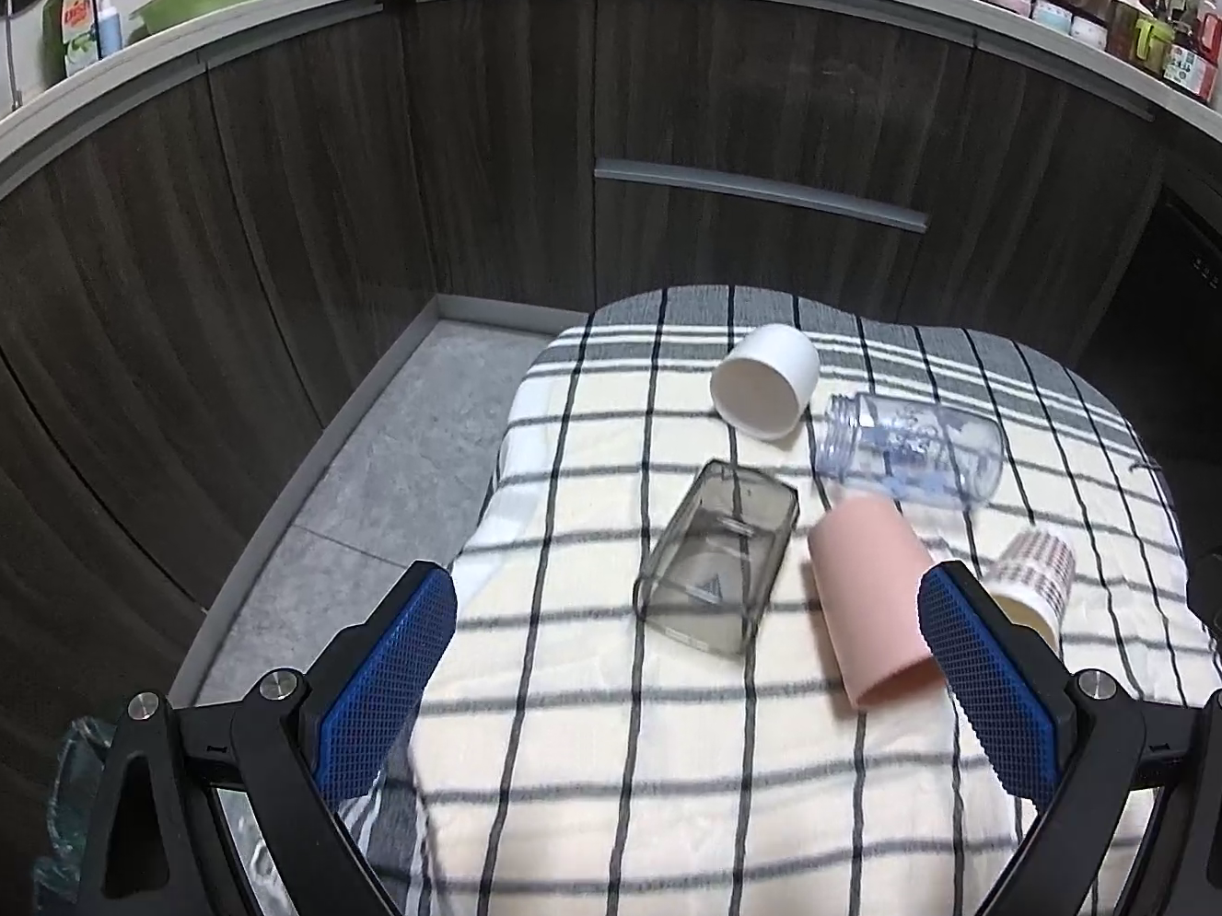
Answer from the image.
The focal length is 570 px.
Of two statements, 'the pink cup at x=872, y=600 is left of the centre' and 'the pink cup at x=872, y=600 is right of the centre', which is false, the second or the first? The first
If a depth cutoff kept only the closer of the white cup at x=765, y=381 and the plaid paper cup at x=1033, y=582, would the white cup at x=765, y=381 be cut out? Yes
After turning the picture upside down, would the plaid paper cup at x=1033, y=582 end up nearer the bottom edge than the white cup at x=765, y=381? No
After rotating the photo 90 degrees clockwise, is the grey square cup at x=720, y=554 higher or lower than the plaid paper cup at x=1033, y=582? Higher
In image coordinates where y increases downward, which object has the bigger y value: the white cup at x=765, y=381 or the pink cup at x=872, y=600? The pink cup
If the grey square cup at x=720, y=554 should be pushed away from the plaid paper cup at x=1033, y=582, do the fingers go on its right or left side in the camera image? Right
